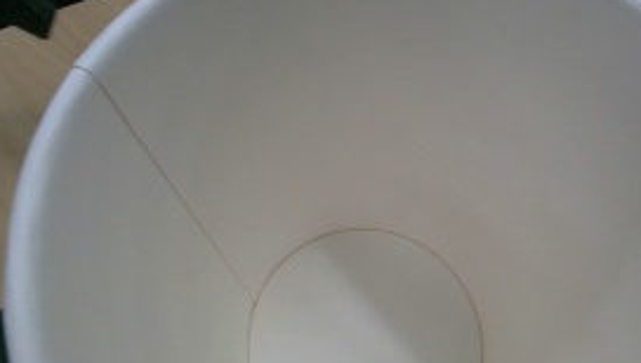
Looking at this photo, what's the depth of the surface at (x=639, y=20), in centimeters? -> I'd estimate 6.2 centimeters.
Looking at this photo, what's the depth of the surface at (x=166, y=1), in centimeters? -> I'd estimate 6.2 centimeters.
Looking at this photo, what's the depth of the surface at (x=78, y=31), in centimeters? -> I'd estimate 49.3 centimeters.
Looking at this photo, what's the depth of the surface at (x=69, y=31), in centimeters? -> I'd estimate 49.3 centimeters.
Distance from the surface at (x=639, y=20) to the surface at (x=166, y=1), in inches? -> Around 2.3 inches, point to point.
